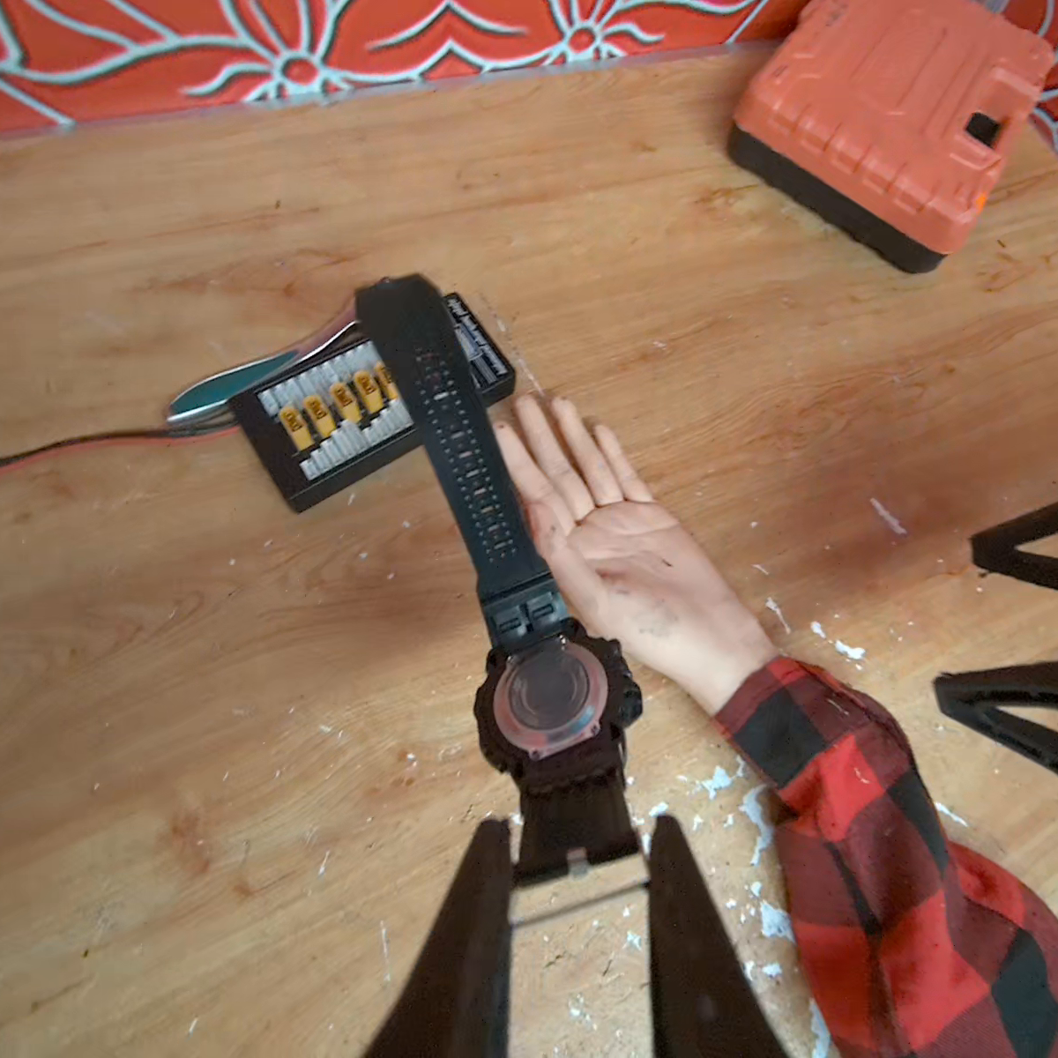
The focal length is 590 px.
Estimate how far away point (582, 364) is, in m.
0.383
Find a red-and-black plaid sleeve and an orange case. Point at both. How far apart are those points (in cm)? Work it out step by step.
Red-and-black plaid sleeve: pixel (946, 967), depth ≈ 22.6 cm
Orange case: pixel (863, 100), depth ≈ 43.5 cm
Gap in the image plane ≈ 45.1 cm
Depth gap = 43.5 - 22.6 = 20.9 cm
Distance = sqrt(gap in the image plane^2 + depth gap^2) = sqrt(45.1^2 + 20.9^2) = 49.7 cm
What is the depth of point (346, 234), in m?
0.395
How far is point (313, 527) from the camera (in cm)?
31.8
